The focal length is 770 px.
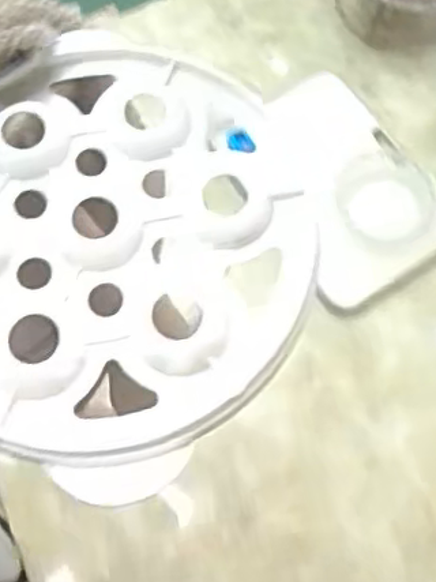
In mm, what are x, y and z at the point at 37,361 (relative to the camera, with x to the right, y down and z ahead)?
(-55, 20, 240)

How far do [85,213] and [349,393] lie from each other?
2.342ft

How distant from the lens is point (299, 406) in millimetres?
920

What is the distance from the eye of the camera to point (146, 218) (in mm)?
267

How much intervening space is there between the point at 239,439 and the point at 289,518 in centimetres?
9.3

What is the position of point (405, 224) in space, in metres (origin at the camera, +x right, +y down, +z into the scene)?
(0.237, -0.088, 0.997)

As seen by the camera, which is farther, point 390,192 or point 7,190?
point 390,192

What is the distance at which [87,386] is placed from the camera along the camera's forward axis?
24.4 cm

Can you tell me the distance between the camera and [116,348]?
0.820ft

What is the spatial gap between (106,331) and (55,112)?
0.087m

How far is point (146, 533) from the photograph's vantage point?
85.9cm

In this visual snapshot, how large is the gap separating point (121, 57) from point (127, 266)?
85mm

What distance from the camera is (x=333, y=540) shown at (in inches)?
34.91

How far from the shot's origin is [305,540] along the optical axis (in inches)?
34.94

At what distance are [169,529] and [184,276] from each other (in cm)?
64.8

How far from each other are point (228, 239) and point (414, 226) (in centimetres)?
77.7

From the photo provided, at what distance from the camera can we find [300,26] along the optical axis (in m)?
1.125

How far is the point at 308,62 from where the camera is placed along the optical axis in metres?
1.114

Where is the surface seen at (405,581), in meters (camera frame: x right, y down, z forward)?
(0.188, 0.284, 0.879)
